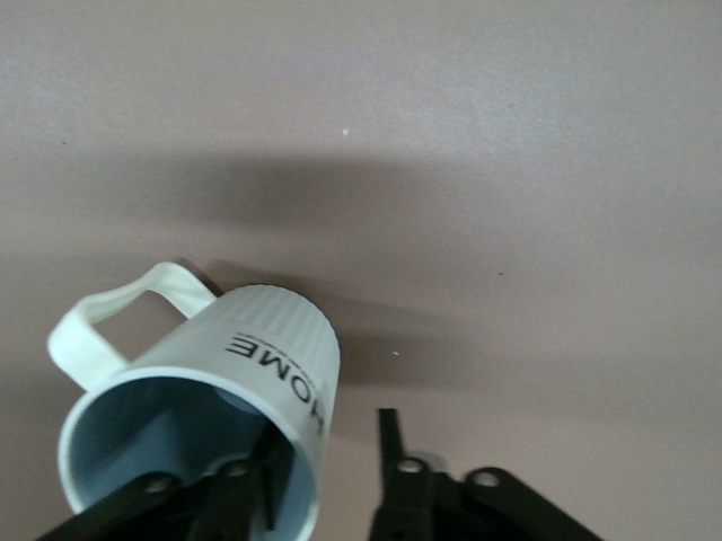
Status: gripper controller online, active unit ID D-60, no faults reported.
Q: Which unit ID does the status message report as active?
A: The active unit ID is D-60.
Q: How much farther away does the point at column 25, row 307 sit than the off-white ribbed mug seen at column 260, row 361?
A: Approximately 8.6 centimetres.
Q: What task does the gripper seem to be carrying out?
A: Gripping a mug
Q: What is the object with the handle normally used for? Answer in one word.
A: Drinking
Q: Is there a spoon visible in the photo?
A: No, there isn't one.
